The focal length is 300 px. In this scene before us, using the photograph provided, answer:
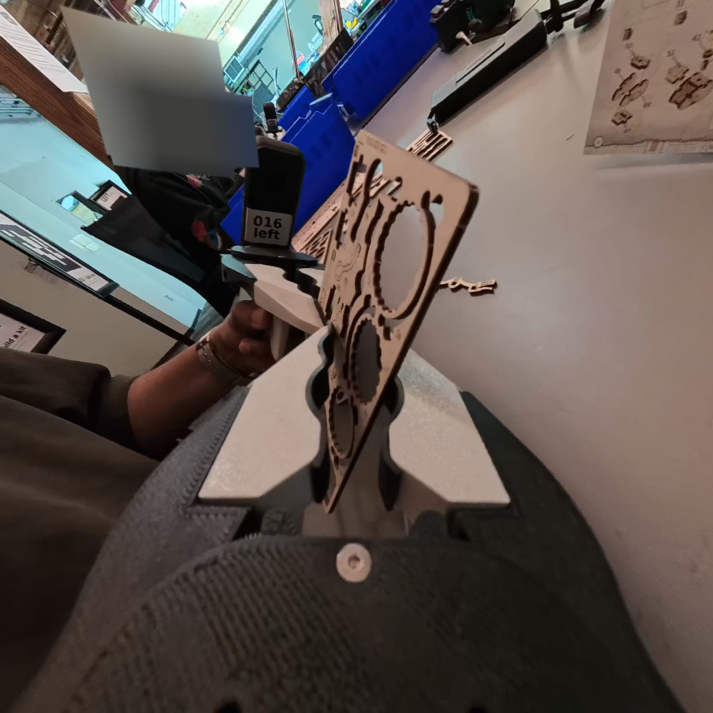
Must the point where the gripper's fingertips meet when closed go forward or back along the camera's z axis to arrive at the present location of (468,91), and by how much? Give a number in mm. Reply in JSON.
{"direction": "forward", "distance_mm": 211}

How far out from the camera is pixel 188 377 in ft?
1.085

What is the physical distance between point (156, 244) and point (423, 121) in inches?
47.17

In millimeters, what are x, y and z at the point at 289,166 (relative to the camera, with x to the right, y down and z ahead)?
(-53, -151, 237)

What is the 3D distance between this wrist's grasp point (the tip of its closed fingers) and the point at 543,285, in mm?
114

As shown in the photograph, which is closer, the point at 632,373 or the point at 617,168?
the point at 632,373

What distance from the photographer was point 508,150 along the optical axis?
0.873 ft

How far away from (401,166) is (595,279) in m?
0.128

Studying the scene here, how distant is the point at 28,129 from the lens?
13.270 ft

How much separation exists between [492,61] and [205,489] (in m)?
0.494

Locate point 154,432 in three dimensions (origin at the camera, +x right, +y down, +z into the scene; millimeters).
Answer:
(-238, 90, 353)

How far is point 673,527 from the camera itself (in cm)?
9.7

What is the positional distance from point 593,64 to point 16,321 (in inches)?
40.63

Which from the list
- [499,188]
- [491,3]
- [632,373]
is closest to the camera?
[632,373]

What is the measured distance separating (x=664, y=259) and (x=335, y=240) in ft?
0.509

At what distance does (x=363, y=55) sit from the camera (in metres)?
0.631

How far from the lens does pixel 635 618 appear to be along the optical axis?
0.304ft

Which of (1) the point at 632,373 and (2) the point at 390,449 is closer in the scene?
(2) the point at 390,449

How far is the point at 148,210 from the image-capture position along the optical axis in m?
1.095

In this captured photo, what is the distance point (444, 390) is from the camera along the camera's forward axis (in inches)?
3.70

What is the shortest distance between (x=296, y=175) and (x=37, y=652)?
36.4 cm

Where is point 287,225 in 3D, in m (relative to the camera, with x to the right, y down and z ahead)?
(-0.062, -0.118, 0.270)

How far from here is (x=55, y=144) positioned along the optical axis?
4283mm

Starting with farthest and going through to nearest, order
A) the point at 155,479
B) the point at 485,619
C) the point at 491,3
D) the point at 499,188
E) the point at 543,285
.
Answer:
the point at 491,3
the point at 499,188
the point at 543,285
the point at 155,479
the point at 485,619

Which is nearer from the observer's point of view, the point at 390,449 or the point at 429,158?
the point at 390,449

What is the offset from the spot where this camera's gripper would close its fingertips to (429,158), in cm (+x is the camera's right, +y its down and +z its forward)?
(8.7, -22.2, 20.4)

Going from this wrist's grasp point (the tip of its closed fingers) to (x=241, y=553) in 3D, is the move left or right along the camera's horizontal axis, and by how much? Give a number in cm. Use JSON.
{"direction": "left", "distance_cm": 2.0}
